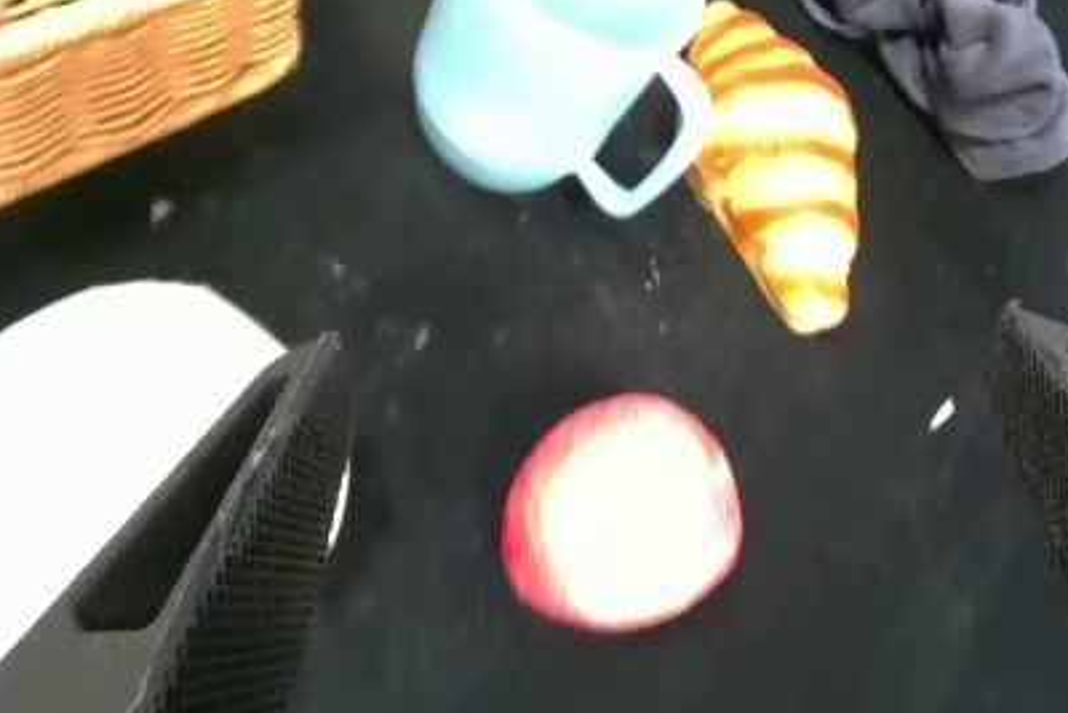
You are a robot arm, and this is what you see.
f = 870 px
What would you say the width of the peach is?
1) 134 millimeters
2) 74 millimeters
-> 2
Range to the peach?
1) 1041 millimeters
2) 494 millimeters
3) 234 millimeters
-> 3
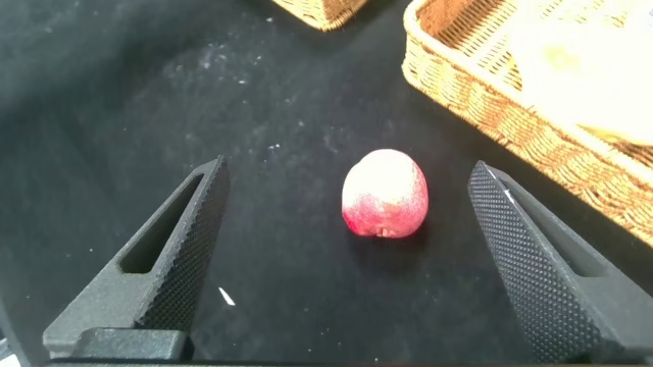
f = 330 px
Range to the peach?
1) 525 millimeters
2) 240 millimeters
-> 2
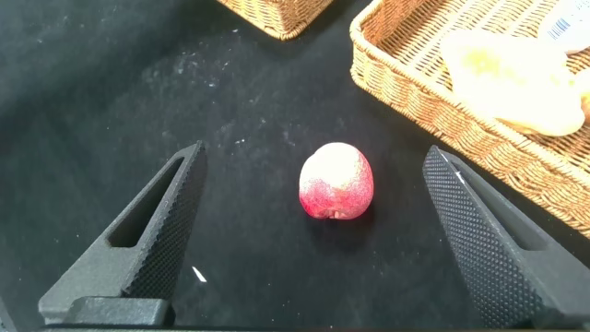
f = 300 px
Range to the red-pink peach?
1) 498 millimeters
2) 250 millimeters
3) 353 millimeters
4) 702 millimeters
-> 2
